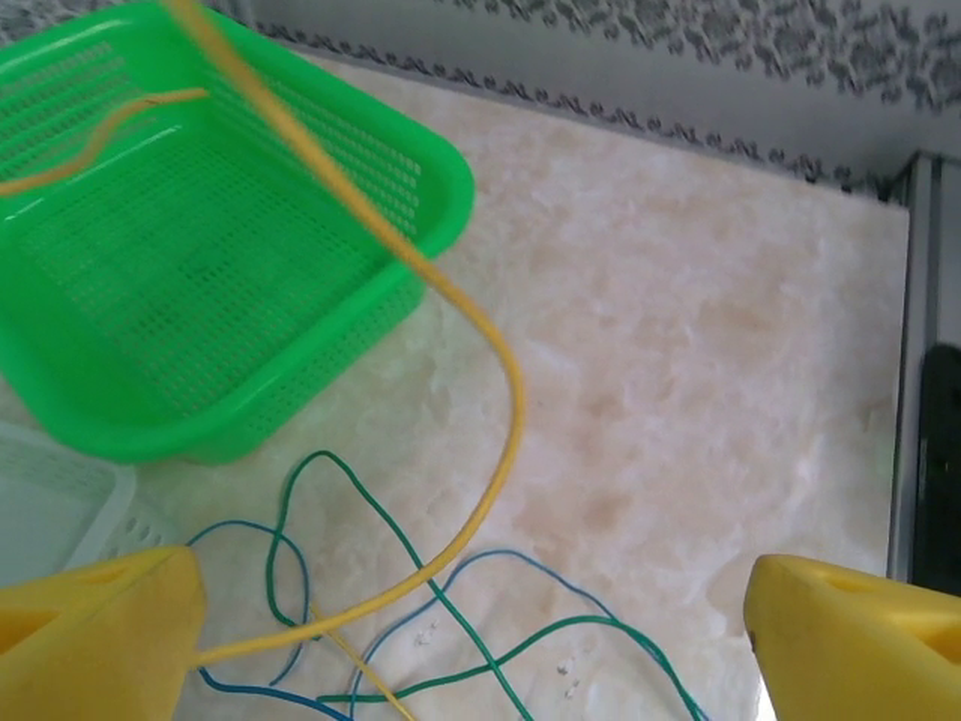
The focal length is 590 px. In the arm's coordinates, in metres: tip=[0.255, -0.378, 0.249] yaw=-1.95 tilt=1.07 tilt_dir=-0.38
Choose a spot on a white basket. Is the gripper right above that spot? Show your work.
White basket: at (71, 509)
Spot straight below the gripper: (471, 712)
Gap right in the picture ≈ -0.231 m
Gap up in the picture ≈ 0.099 m
Picture right, in the arm's axes = (cos(yaw), sin(yaw)) = (cos(-1.95), sin(-1.95)) = (-0.370, -0.929)
Picture up, in the arm's axes = (-sin(yaw), cos(yaw)) = (0.929, -0.370)
Move = gap right × picture right + gap up × picture up = -0.231 × (-0.370, -0.929) + 0.099 × (0.929, -0.370) = (0.177, 0.178) m
New position = tip + move = (0.255, -0.378) + (0.177, 0.178) = (0.432, -0.200) m
Distance to move = √(0.177² + 0.178²) = 0.251 m
Lined up (within 0.02 m)? 0.251 ≥ 0.02, so no
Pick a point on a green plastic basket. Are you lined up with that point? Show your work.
Green plastic basket: at (188, 286)
Spot straight below the gripper: (471, 712)
Gap right in the picture ≈ -0.206 m
Gap up in the picture ≈ 0.265 m
Picture right, in the arm's axes = (cos(yaw), sin(yaw)) = (cos(-1.95), sin(-1.95)) = (-0.370, -0.929)
Picture up, in the arm's axes = (-sin(yaw), cos(yaw)) = (0.929, -0.370)
Move = gap right × picture right + gap up × picture up = -0.206 × (-0.370, -0.929) + 0.265 × (0.929, -0.370) = (0.322, 0.093) m
New position = tip + move = (0.255, -0.378) + (0.322, 0.093) = (0.577, -0.285) m
Distance to move = √(0.322² + 0.093²) = 0.335 m
Lined up (within 0.02 m)? 0.335 ≥ 0.02, so no
